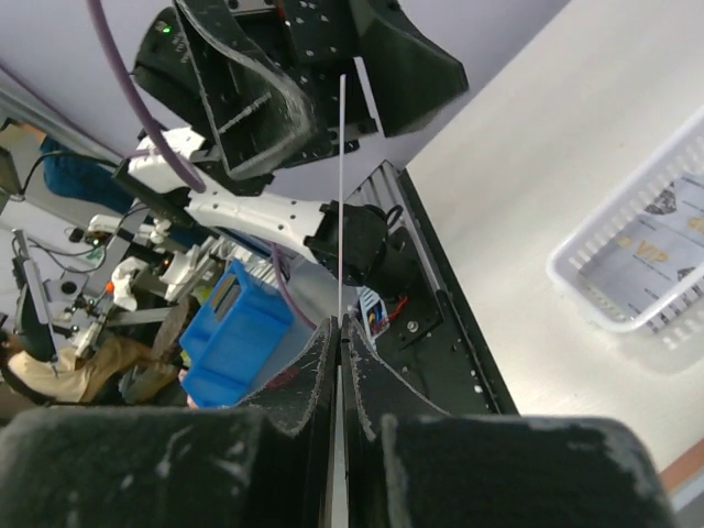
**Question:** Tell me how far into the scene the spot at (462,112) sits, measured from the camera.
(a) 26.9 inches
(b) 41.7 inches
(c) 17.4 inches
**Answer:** a

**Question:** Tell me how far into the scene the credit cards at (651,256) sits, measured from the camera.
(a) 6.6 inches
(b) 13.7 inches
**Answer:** b

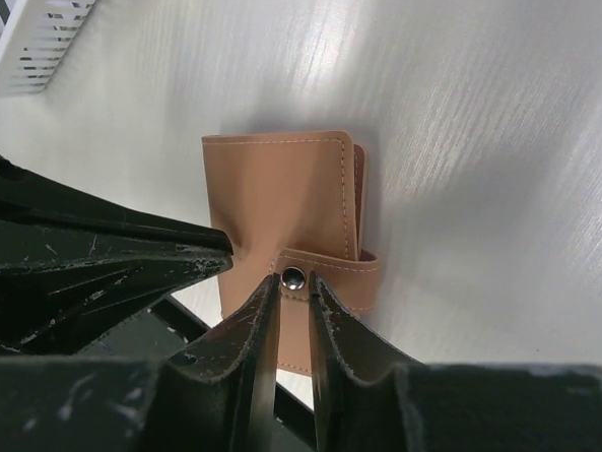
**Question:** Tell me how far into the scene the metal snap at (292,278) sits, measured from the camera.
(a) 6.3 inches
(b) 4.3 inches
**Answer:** a

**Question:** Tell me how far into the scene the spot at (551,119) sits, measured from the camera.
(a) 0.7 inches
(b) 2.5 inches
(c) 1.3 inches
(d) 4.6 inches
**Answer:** d

